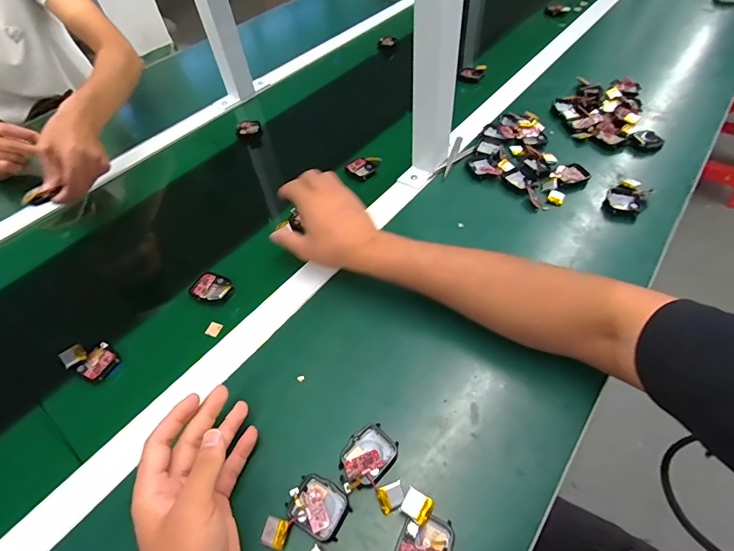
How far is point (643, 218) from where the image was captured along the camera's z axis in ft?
1.629

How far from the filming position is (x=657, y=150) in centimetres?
56.0

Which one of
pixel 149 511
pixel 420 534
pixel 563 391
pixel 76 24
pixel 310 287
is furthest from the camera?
pixel 76 24

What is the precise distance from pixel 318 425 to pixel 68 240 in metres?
0.518

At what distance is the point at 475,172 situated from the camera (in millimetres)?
561

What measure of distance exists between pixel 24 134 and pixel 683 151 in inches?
37.62

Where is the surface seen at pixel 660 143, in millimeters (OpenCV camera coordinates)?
(419, -188, 563)

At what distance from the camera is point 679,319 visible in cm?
29.8

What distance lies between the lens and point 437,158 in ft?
1.856

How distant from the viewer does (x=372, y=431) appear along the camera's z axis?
0.352 m

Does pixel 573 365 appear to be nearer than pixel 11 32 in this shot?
Yes

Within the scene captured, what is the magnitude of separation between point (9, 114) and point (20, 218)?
439mm

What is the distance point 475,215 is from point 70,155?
542 millimetres

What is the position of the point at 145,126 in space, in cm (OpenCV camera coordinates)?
(-135.9, -91.4, 242.3)

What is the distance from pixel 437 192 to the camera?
545 millimetres

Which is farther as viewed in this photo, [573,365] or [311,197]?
[311,197]

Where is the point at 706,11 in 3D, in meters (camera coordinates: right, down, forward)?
(0.715, -0.556, 0.830)

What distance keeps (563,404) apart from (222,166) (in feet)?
5.734

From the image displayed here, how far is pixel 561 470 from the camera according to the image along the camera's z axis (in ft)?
1.075

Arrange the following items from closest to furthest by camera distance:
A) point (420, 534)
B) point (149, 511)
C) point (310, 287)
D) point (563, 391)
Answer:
1. point (149, 511)
2. point (420, 534)
3. point (563, 391)
4. point (310, 287)

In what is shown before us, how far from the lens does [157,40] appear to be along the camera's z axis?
2313 mm

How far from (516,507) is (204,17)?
31.67 inches
